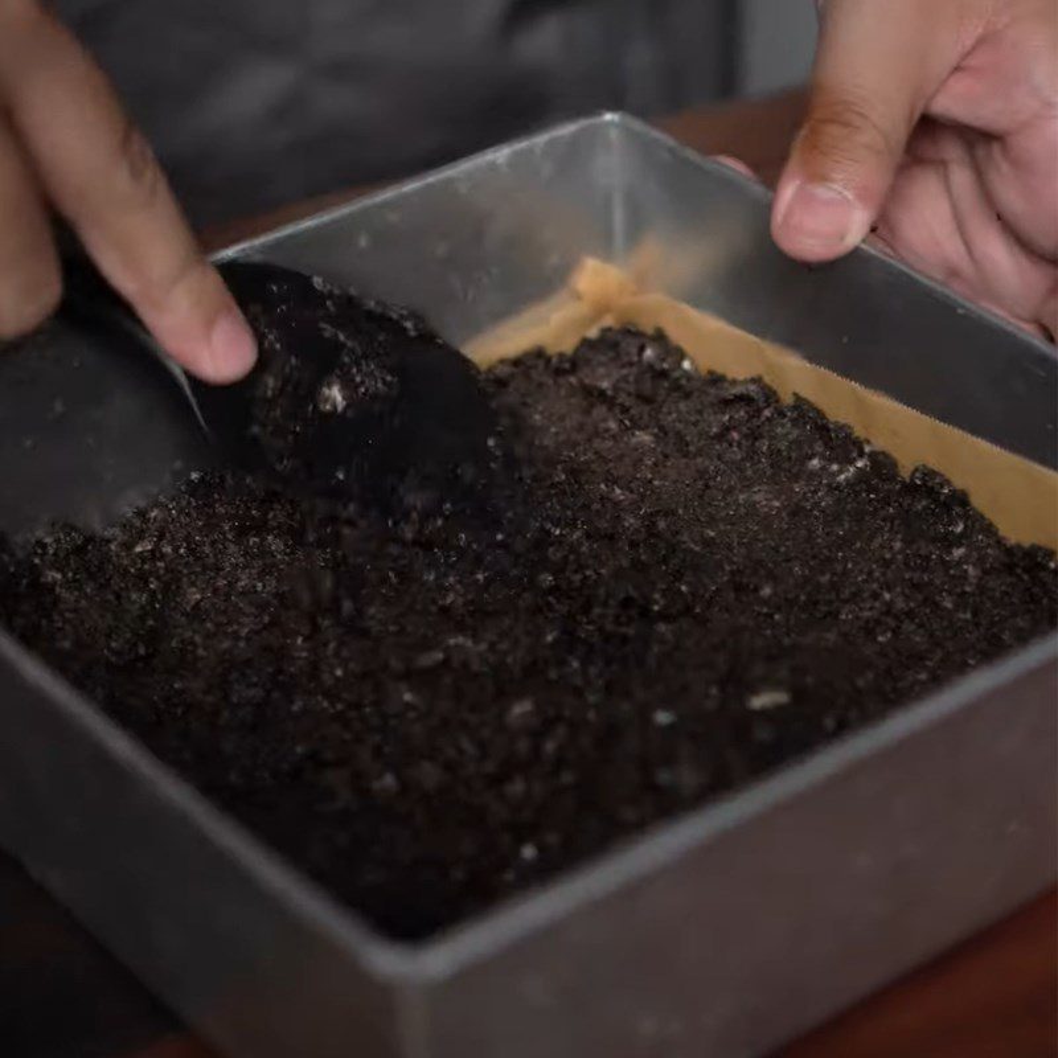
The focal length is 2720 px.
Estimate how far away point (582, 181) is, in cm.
62.0
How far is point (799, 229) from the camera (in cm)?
56.7
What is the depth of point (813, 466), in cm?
56.6
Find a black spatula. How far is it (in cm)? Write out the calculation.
Pixel: (332, 390)
Edge pixels: (66, 279), (495, 462)
Apparent size = √((495 - 66)² + (462 - 279)²) = 466 px
Physical size ≈ 9.5 cm
Depth = focal length × physical size / apparent size = 2720 × 9.5 / 466 = 55.5 cm
